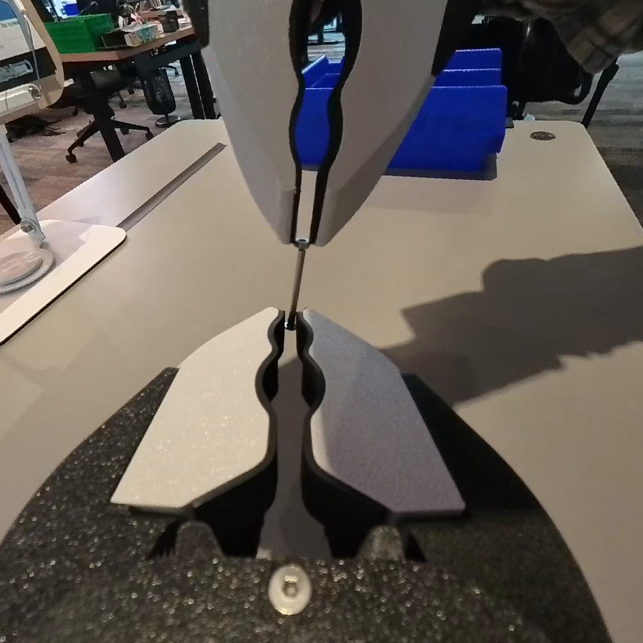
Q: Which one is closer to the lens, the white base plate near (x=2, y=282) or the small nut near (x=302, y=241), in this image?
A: The small nut.
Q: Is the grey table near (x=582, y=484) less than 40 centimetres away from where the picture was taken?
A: Yes.
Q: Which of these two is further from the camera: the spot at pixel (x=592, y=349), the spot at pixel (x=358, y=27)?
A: Farther: the spot at pixel (x=592, y=349)
